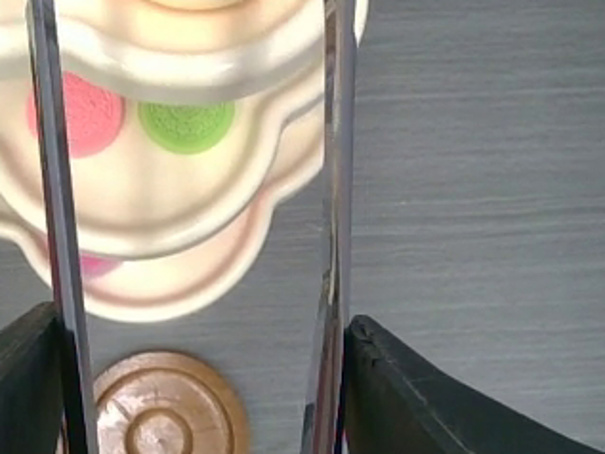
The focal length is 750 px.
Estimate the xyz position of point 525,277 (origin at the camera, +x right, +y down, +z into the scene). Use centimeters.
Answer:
(14.2, 3.3, 49.8)

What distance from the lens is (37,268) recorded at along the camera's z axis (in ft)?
1.46

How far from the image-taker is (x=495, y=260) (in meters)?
0.50

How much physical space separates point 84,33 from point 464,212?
33.2 centimetres

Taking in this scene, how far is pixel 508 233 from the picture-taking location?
501 mm

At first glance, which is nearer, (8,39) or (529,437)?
(529,437)

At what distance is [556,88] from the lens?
521 millimetres

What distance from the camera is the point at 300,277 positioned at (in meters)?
0.48

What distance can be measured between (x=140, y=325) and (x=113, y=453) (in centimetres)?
7.9

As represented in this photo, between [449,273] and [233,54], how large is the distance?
0.986 feet

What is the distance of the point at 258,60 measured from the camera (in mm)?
229

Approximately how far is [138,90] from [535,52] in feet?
1.21

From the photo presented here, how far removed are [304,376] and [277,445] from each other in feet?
0.15

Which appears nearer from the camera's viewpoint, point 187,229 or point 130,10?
point 130,10

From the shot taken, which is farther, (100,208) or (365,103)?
(365,103)

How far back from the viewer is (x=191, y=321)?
0.47 meters

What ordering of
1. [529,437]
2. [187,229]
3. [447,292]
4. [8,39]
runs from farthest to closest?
[447,292], [187,229], [8,39], [529,437]

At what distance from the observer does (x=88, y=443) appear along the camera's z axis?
14.0cm

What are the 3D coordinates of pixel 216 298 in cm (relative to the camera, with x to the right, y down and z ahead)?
(-5.3, 4.4, 45.7)

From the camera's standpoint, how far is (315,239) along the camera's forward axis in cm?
48.4

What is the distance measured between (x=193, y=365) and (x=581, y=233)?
0.27m

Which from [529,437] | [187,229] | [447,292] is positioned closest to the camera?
[529,437]

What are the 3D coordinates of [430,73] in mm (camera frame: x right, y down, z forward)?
(84, -102, 511)
